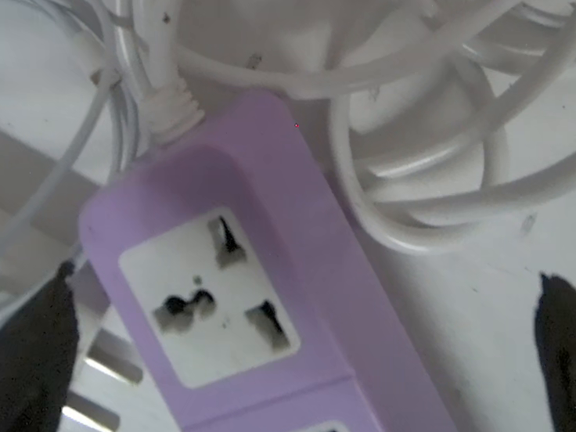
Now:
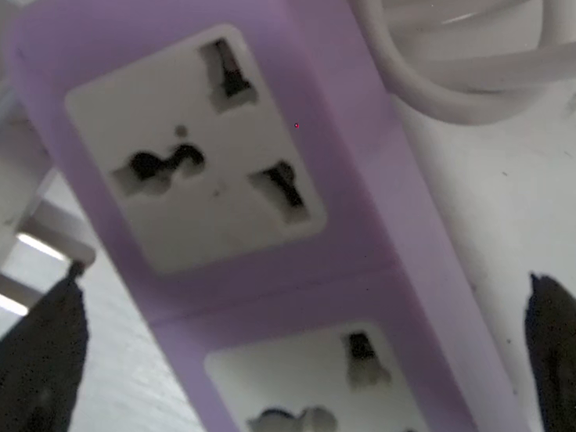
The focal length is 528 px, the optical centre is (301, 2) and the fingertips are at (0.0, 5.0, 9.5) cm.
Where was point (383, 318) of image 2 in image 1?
[348, 420]
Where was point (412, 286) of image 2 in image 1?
[360, 389]
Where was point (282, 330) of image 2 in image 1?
[277, 431]
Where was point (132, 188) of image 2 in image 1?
[166, 322]
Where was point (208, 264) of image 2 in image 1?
[221, 379]
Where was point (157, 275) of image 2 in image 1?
[186, 389]
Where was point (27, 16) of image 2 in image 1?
[95, 202]
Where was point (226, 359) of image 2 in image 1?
out of view
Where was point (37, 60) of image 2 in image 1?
[101, 232]
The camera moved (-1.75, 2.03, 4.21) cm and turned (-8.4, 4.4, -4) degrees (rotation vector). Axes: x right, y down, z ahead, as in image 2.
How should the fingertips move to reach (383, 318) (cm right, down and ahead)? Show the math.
Match in image 1: (348, 420)
Lens distortion: small
Without the rotation = (348, 420) rotated by (8.4, -4.4, 4) degrees = (281, 307)
Shift in x = 281 - 383 = -102 px
Pixels from centre = 281 - 301 = -20 px
Depth = (focal length · move right - pixels from centre · move ahead) / shift = (528 · (-1.75) - (-20) · 4.21) / (-102) = (-924 - (-84.2)) / (-102) = -839.8 / (-102) = 8.2 cm
Right of the camera ≈ 1.3 cm
Down from the camera ≈ 4.6 cm
From the fingertips = (right, down, depth) - fingertips = (1.3, 4.6, 8.2) - (0.0, 5.0, 9.5) = (1.3, -0.4, -1.3) cm
Between the fingers? yes
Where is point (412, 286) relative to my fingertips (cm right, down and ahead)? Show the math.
Match in image 1: (360, 389)
Lens distortion: small
Without the rotation = (360, 389) rotated by (8.4, -4.4, 4) degrees = (294, 281)
Shift in x = 294 - 412 = -118 px
Pixels from centre = 294 - 301 = -7 px
Depth = (focal length · move right - pixels from centre · move ahead) / shift = (528 · (-1.75) - (-7) · 4.21) / (-118) = (-924 - (-29.47)) / (-118) = -894.53 / (-118) = 7.6 cm
Right of the camera ≈ 1.6 cm
Down from the camera ≈ 3.8 cm
From the fingertips = (right, down, depth) - fingertips = (1.6, 3.8, 7.6) - (0.0, 5.0, 9.5) = (1.6, -1.2, -1.9) cm
Between the fingers? no
